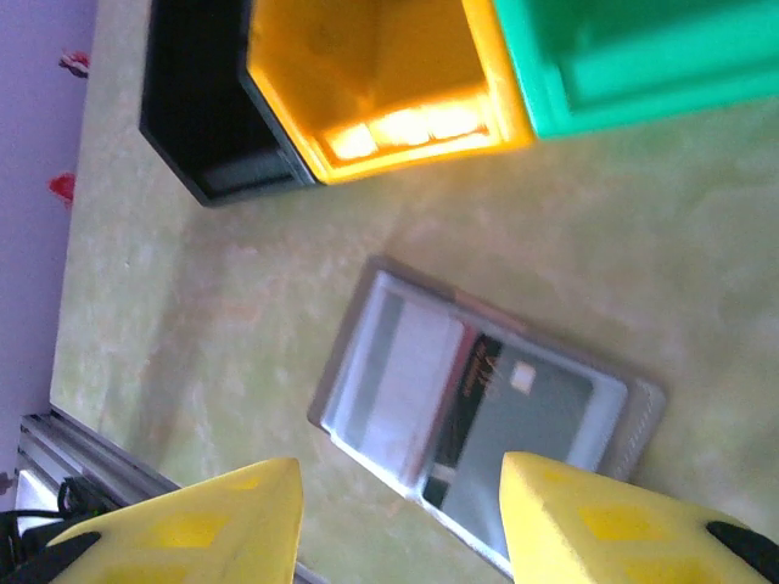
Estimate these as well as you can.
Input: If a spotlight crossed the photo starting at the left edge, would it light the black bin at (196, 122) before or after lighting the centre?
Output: before
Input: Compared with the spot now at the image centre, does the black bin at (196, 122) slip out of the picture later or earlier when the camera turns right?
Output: earlier
